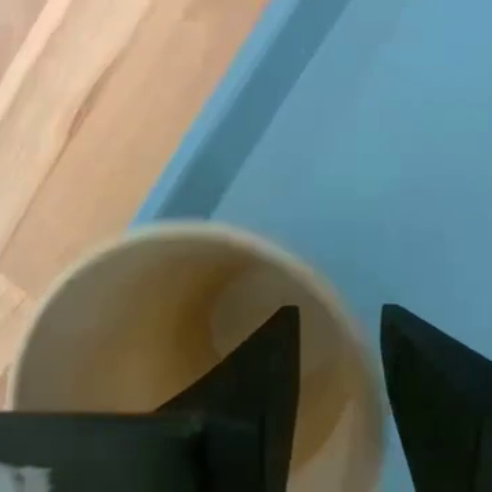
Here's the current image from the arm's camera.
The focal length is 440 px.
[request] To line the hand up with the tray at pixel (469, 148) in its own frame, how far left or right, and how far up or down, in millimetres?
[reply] To line the gripper up with the tray at pixel (469, 148) in its own frame, it should move 66 mm to the right and 31 mm up.
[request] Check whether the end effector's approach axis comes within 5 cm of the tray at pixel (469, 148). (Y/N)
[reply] N
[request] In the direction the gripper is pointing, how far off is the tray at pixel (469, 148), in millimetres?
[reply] To be level with the tray at pixel (469, 148), the gripper must still advance 101 mm.
